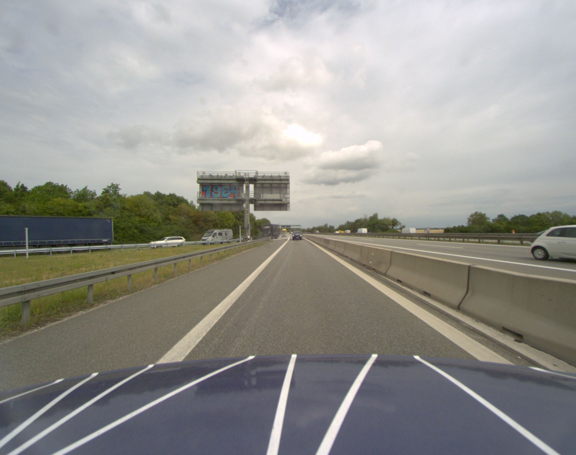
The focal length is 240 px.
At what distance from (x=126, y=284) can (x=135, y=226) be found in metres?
34.5

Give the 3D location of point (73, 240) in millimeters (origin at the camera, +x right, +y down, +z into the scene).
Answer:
(-23483, 1466, 26690)

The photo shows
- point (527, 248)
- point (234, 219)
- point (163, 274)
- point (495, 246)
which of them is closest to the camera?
point (163, 274)

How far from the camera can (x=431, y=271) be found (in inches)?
207

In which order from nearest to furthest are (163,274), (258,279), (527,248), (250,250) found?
1. (258,279)
2. (163,274)
3. (527,248)
4. (250,250)

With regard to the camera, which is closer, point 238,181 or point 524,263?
point 524,263

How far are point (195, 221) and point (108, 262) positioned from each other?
35680 mm

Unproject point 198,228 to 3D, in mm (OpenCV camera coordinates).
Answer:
(-18330, 244, 49290)

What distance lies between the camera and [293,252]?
18.3m

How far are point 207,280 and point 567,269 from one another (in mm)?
13197

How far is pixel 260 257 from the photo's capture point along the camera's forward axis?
15908 mm

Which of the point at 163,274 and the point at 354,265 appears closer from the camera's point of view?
the point at 163,274

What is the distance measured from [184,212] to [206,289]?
4579cm

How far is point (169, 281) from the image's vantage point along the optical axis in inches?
357

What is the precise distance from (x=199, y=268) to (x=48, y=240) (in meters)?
24.4

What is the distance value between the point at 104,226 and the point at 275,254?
23.5 metres

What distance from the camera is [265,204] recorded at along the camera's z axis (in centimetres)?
3868

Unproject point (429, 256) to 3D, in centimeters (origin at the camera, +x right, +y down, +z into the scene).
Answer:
(829, 171, 1369)

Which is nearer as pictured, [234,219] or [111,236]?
[111,236]

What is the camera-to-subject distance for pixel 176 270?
11387 mm

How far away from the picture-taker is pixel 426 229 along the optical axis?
75.4 meters

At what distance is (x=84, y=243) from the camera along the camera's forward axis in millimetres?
27302

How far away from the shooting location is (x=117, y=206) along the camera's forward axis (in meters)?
37.7
